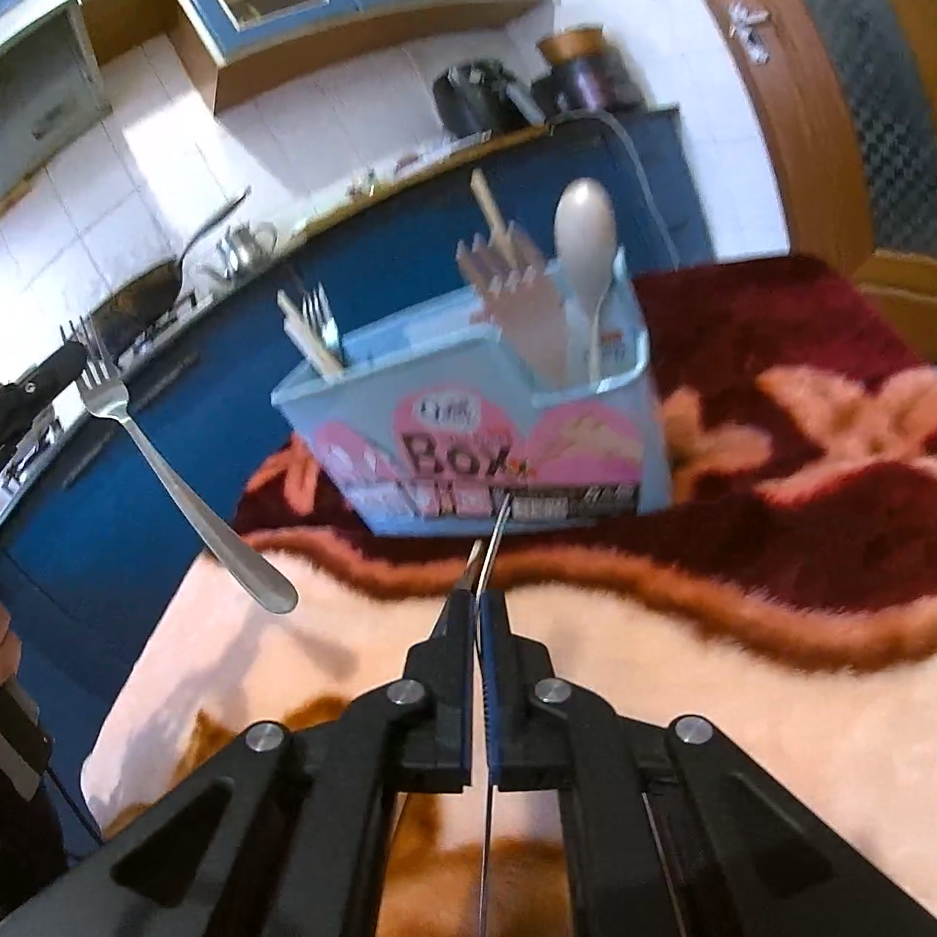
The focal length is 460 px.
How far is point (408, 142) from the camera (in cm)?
109.2
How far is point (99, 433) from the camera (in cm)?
56.8
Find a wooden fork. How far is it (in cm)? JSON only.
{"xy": [522, 312], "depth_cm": 14.9}
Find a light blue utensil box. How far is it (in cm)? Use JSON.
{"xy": [470, 431], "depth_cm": 19.8}
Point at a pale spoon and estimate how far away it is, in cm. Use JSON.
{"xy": [585, 230], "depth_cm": 17.0}
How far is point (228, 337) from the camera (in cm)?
64.8
